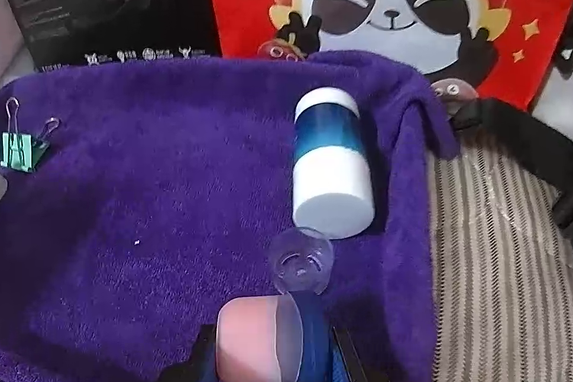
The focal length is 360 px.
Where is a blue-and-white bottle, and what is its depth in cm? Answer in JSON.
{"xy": [332, 161], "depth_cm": 15.2}
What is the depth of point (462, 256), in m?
0.17
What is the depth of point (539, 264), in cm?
16.2
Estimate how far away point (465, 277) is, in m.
0.16
